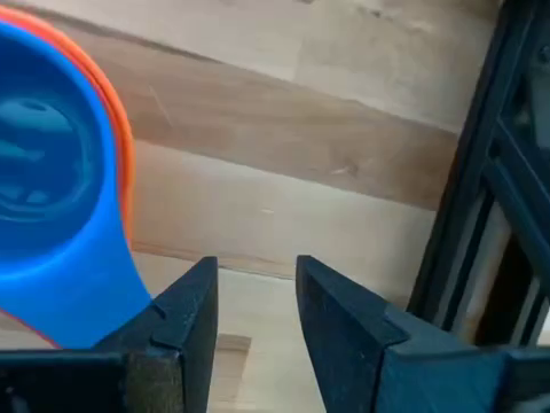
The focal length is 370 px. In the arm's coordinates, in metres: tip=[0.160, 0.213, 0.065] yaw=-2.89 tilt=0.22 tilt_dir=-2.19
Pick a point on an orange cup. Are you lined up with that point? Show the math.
Orange cup: pixel (118, 137)
Spot straight below the gripper: (221, 210)
Gap right in the picture ~ -0.041 m
Gap up in the picture ~ 0.038 m
Picture right, in the arm's axes = (cos(yaw), sin(yaw)) = (cos(-2.89), sin(-2.89)) = (-0.969, -0.249)
Picture up, in the arm's axes = (-sin(yaw), cos(yaw)) = (0.249, -0.969)
Move = gap right * picture right + gap up * picture up = -0.041 * (-0.969, -0.249) + 0.038 * (0.249, -0.969) = (0.049, -0.027) m
Goal = tip + move = (0.160, 0.213) + (0.049, -0.027) = (0.209, 0.186) m
Length of the move = sqrt(0.049**2 + (-0.027)**2) = 0.056 m
Lined up (within 0.02 m)? 0.056 >= 0.02, so no
